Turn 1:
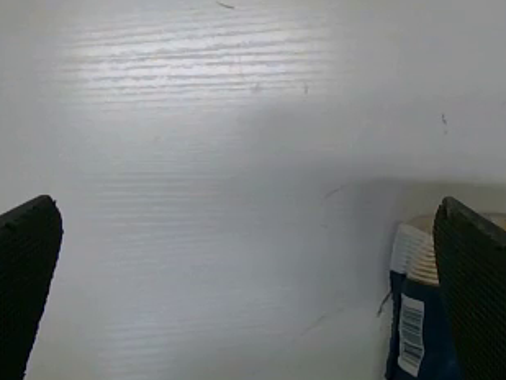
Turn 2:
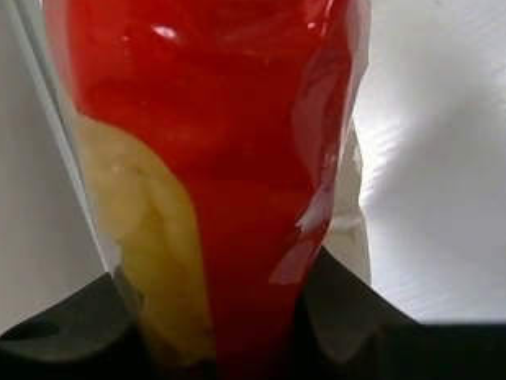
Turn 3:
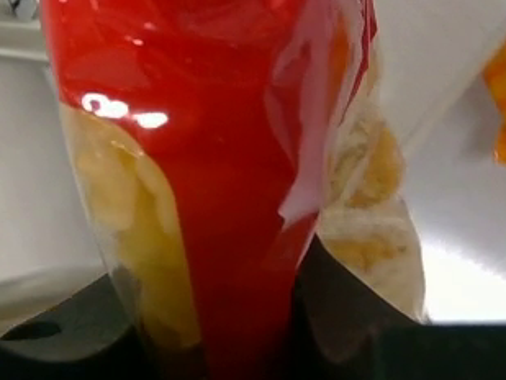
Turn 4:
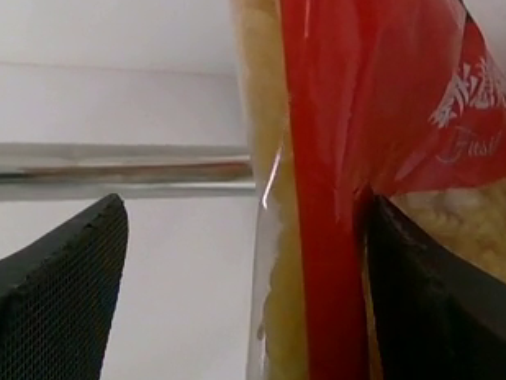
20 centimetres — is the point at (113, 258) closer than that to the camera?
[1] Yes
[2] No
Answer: [1] Yes
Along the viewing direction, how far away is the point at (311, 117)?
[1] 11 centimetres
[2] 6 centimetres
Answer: [1] 11 centimetres
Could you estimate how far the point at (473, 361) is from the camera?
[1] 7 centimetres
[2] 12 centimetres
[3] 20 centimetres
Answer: [1] 7 centimetres
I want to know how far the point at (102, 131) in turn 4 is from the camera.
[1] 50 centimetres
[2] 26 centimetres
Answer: [1] 50 centimetres
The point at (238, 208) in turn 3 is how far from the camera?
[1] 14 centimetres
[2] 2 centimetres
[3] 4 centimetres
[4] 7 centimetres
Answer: [4] 7 centimetres
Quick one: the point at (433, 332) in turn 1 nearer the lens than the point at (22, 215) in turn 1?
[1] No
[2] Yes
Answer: [1] No
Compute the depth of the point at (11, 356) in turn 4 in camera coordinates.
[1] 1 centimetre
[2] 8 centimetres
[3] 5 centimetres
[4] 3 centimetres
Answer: [2] 8 centimetres
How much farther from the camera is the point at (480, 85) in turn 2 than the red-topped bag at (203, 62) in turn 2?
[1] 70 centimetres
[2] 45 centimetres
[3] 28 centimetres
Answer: [3] 28 centimetres
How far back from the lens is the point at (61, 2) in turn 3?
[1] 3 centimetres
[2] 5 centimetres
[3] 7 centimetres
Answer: [3] 7 centimetres
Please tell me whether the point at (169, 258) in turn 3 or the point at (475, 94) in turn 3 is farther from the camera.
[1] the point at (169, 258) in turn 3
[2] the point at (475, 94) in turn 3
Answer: [2] the point at (475, 94) in turn 3
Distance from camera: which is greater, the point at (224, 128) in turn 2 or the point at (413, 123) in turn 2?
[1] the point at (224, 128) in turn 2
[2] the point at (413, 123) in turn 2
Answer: [2] the point at (413, 123) in turn 2
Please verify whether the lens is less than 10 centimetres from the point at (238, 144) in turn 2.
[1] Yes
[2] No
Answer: [1] Yes
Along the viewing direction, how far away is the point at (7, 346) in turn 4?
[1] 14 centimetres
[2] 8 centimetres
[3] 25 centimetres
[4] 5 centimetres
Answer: [2] 8 centimetres
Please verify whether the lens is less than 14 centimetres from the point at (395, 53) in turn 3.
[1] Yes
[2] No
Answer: [2] No
